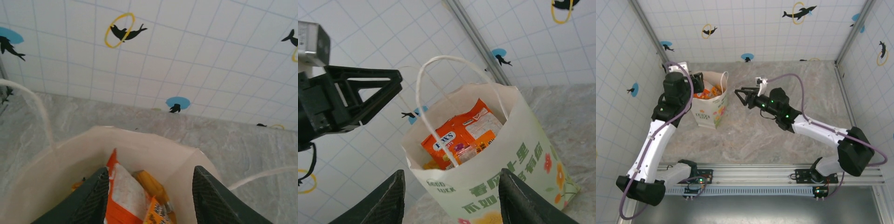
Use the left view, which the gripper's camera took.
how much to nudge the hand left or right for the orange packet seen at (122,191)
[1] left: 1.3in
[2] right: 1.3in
1
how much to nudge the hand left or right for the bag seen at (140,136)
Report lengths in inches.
Left: 0.5in
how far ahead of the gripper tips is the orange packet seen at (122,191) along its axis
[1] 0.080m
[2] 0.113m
1
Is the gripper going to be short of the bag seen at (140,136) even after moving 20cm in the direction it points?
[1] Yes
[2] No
2
